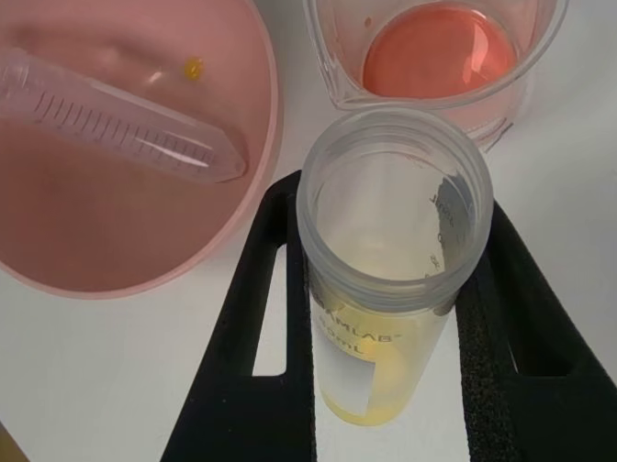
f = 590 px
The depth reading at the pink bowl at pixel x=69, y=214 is eleven inches.
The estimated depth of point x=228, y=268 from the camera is twelve inches.
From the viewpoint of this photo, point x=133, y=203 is twelve inches away.
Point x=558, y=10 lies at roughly seven inches from the camera.
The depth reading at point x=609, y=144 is ten inches.
